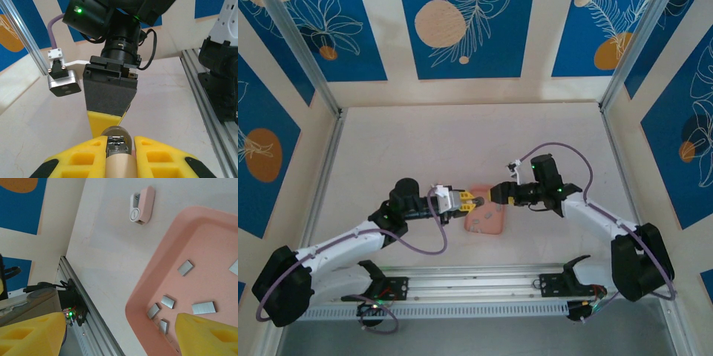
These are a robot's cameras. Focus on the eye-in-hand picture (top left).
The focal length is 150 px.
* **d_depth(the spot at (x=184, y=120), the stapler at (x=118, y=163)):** 29 centimetres
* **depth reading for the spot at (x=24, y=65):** 72 centimetres
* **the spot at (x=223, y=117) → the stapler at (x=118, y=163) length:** 35 centimetres
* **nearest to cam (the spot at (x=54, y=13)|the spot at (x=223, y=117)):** the spot at (x=223, y=117)
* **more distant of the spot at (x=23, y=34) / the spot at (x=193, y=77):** the spot at (x=23, y=34)
